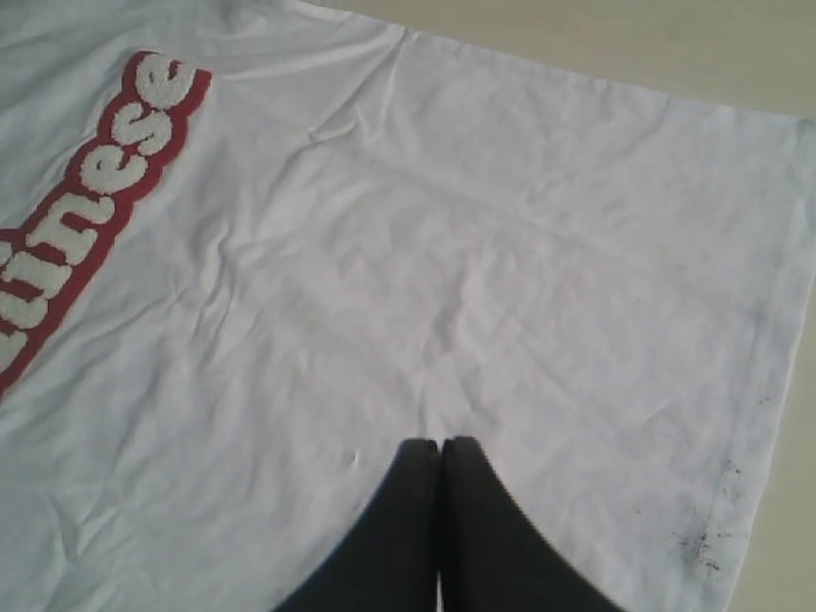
Which way is the hem at (786, 320) from the fingertips, left or right, and how far? In metres, please. Answer in a sentence.
Answer:
Centering the tool tip on the hem at (786, 320) calls for a sideways translation of 0.190 m right.
Project the fingertip-to-hem at (786, 320) vector onto the approach axis: how long is it? In metres, please. Answer in a sentence.
Answer:
Only counting the approach direction, the hem at (786, 320) is forward of the fingertip plane by 0.236 m.
